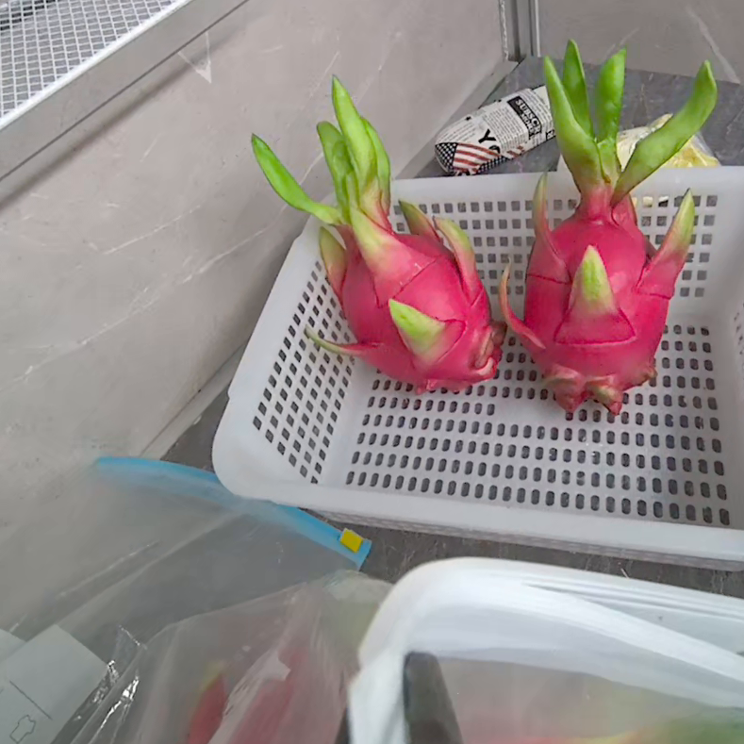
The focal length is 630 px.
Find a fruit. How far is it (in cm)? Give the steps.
Position in the image: (408, 287)
Edge pixels: (330, 123), (425, 390)
Apparent size = sqrt((425 - 330)**2 + (390 - 123)**2) = 283 px
Physical size ~ 19.2 cm
Distance from the camera = focal length * physical size / apparent size = 630 * 19.2 / 283 = 42.7 cm
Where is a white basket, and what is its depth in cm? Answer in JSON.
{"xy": [735, 468], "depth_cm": 40.2}
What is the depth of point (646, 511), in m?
0.401
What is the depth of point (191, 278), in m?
0.544
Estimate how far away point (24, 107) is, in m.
0.290
